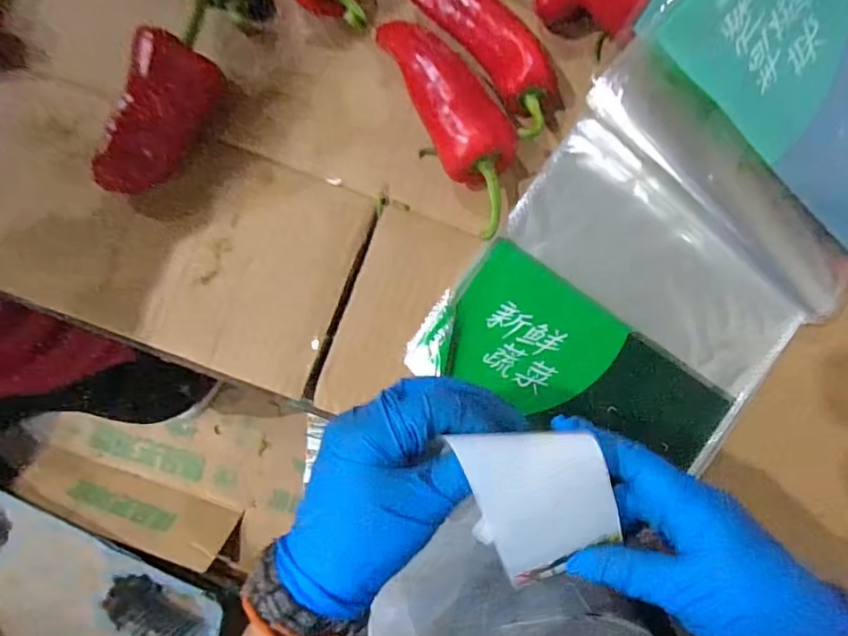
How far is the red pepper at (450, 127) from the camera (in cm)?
33.7
